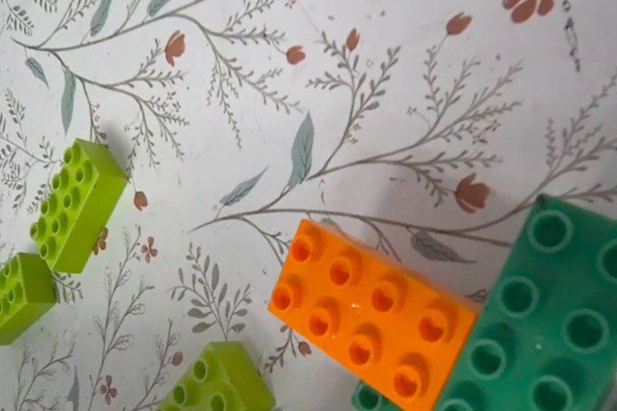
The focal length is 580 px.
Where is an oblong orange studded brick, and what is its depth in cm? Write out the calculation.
Position in the image: (389, 324)
Edges: (341, 365), (395, 263)
Size in pixels = sqrt((395 - 341)^2 + (365 - 263)^2) = 115 px
Actual size: about 3.2 cm
Depth = focal length * actual size / size in pixels = 580 * 3.2 / 115 = 16.1 cm
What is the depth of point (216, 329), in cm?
26.3
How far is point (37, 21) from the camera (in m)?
0.391
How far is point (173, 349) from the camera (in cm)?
28.2
